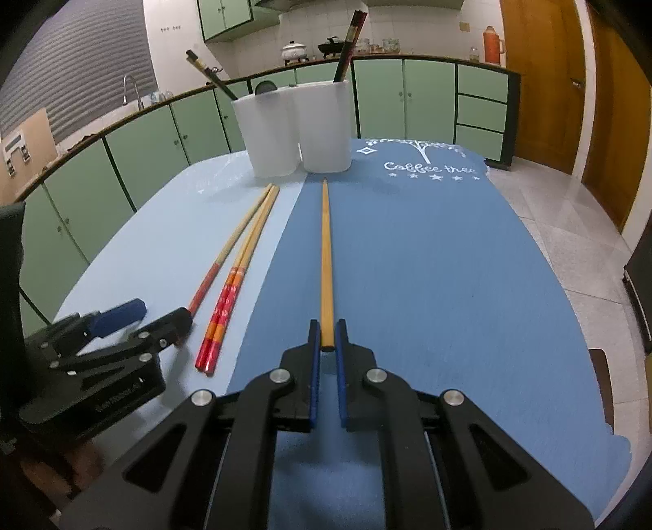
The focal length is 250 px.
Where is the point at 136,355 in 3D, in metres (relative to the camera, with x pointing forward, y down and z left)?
(0.090, 0.043, 0.093)

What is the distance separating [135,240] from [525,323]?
1.431ft

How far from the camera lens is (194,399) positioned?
6.0cm

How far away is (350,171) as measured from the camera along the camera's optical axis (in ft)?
1.030

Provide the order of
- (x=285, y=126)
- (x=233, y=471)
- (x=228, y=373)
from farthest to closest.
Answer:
(x=285, y=126) → (x=228, y=373) → (x=233, y=471)

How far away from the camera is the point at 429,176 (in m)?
0.284

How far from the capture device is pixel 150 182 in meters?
1.188

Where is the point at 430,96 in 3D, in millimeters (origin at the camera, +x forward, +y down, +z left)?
(1320, -1172, -712)

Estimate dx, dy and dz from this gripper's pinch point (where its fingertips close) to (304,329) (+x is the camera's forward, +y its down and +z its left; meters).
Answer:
(0.023, 0.003, 0.015)

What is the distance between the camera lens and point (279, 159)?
0.316 m

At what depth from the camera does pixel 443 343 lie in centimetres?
13.1

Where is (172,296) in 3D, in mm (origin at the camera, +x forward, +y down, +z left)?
(186, 26, 134)

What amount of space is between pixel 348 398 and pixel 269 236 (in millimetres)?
182

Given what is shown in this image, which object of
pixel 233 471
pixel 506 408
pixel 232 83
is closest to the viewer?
pixel 233 471

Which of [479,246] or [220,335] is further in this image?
[479,246]

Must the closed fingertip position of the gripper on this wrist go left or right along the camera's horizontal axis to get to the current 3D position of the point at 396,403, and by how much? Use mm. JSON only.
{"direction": "right", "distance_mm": 19}

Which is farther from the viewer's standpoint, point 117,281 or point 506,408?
point 117,281

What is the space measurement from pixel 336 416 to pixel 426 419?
63 millimetres

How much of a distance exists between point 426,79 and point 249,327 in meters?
1.844

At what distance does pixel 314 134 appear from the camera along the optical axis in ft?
0.925

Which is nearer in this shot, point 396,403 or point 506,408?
point 396,403

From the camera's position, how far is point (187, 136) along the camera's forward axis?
132.2 cm

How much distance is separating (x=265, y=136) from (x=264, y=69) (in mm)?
2639

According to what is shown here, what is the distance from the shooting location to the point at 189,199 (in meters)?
0.333

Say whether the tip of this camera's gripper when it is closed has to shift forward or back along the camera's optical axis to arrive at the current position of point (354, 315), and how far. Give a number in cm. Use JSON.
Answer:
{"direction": "forward", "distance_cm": 2.6}

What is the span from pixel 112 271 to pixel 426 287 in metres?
0.349

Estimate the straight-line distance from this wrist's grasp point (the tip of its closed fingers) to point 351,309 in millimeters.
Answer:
34
